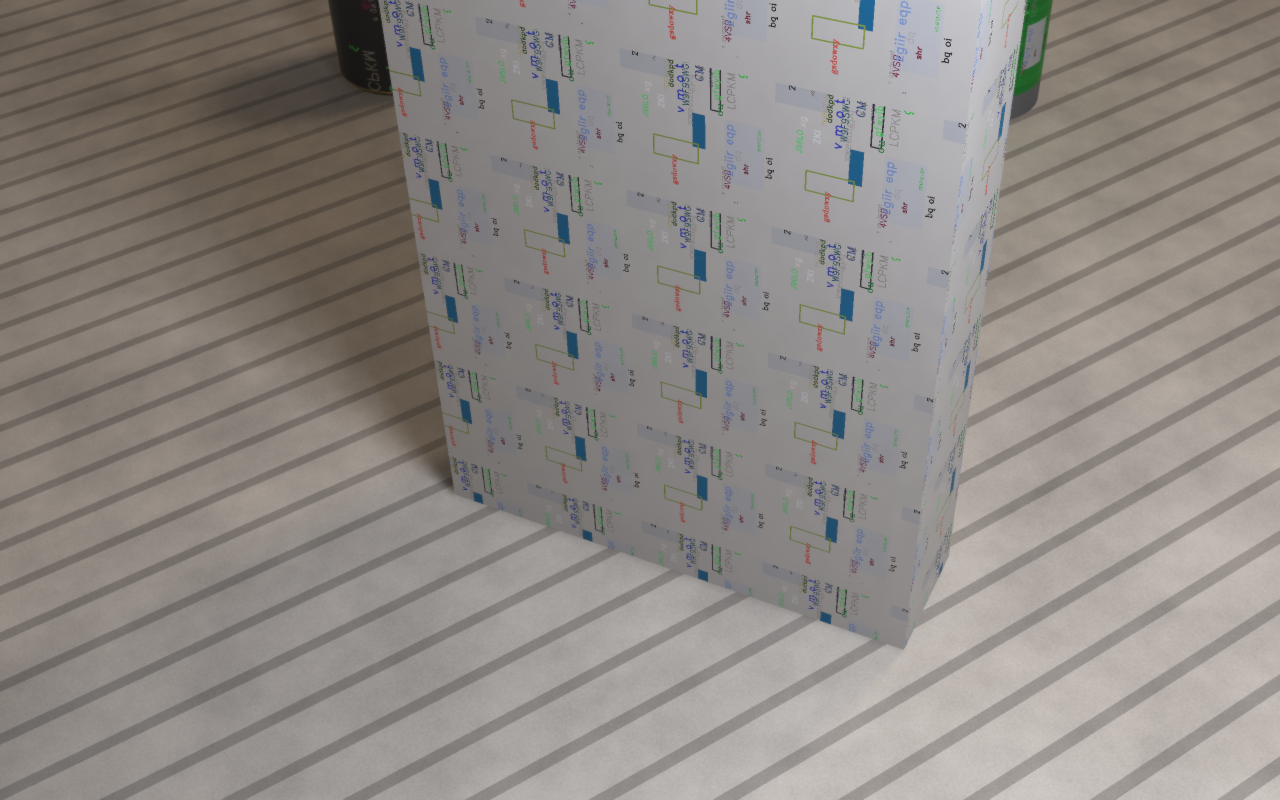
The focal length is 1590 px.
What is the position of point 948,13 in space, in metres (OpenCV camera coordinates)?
(0.084, -0.105, 0.433)

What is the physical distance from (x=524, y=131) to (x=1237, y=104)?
0.52 m

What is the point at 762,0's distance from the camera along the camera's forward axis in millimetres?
457

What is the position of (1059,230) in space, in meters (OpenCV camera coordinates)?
(0.212, -0.086, 0.805)

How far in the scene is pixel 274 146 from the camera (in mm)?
889

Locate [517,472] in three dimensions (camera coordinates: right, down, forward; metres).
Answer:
(-0.050, 0.029, 0.646)

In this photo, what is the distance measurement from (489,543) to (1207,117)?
1.602 ft

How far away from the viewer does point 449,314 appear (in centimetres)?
60.5

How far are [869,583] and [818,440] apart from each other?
0.07 m

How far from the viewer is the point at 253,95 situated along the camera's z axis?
0.93 metres

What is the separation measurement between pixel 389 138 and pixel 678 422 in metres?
0.38

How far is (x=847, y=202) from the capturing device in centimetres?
48.7

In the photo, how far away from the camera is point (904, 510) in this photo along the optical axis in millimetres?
558

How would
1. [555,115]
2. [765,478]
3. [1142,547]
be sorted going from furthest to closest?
1. [1142,547]
2. [765,478]
3. [555,115]

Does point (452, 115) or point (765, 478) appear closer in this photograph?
point (452, 115)

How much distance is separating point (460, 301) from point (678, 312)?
0.09 metres

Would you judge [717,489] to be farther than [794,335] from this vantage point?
Yes

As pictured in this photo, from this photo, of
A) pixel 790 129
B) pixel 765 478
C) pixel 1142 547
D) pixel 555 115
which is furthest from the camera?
pixel 1142 547

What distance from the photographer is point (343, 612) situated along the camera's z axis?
0.63 metres

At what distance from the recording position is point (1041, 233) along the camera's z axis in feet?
2.64

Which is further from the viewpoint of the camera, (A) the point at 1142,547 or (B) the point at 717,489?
(A) the point at 1142,547

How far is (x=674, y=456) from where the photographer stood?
596mm
